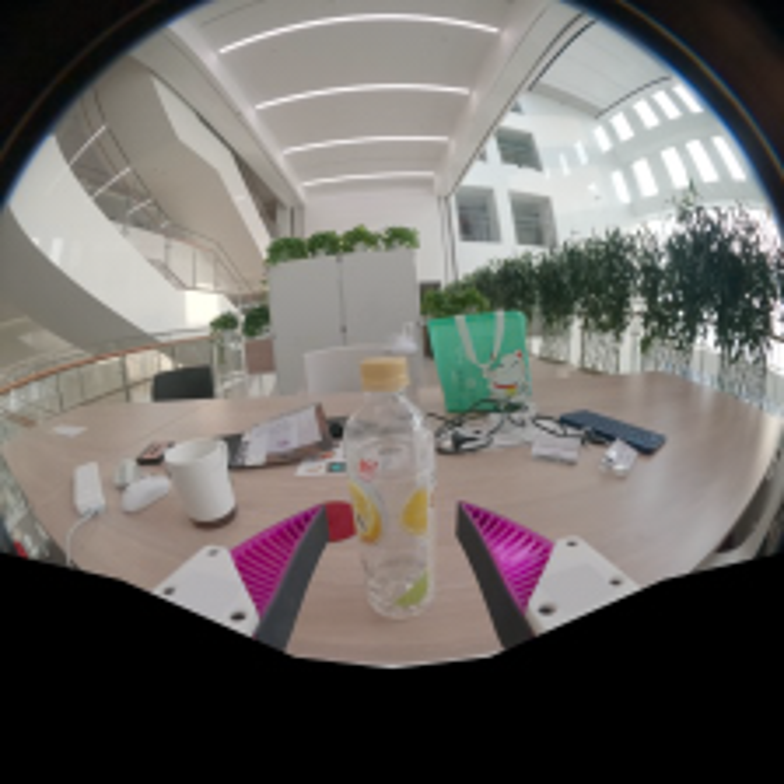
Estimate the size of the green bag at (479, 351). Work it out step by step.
Actual size ~ 20.4 cm
Edges: (475, 317), (486, 397)
Size in pixels = sqrt((486 - 475)**2 + (397 - 317)**2) = 81 px
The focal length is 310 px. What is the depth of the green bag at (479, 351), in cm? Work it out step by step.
Depth = focal length * actual size / size in pixels = 310 * 20.4 / 81 = 78.1 cm
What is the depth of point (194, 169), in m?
3.71
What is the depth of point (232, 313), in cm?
317.0
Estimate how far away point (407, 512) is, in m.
0.19
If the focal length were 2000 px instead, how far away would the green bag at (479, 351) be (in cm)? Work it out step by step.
Depth = focal length * actual size / size in pixels = 2000 * 20.4 / 81 = 503.7 cm
